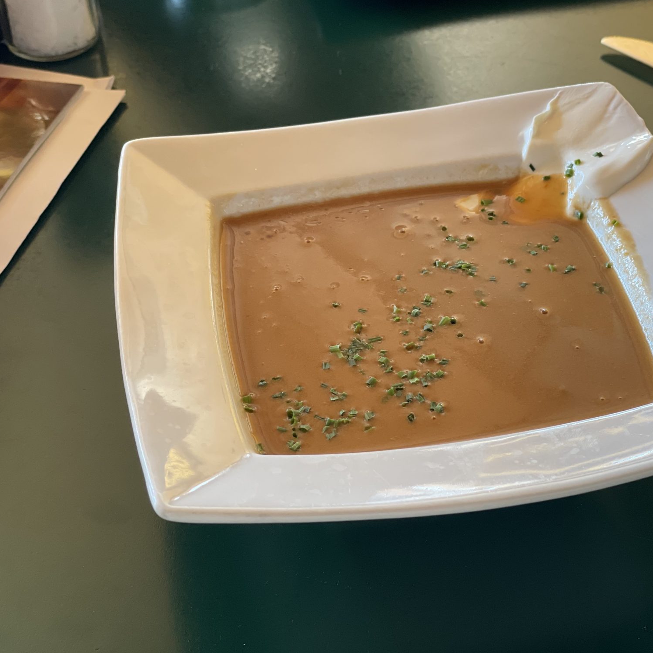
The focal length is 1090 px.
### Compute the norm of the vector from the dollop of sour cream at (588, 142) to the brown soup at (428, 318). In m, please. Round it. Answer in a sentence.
The dollop of sour cream at (588, 142) and the brown soup at (428, 318) are 0.09 meters apart.

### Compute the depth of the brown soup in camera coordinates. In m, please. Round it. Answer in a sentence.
The picture puts the brown soup at a depth of 0.36 meters.

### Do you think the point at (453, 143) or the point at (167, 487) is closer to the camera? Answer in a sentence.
Checking the point at (453, 143) against the point at (167, 487), the one with less depth is the point at (167, 487).

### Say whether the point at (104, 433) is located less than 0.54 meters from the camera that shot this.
Yes.

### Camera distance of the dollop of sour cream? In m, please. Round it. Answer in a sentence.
From the viewpoint of this photo, the dollop of sour cream is 0.39 meters away.

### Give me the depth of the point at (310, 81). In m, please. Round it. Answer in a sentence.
The camera is separated from the point at (310, 81) by 0.48 meters.

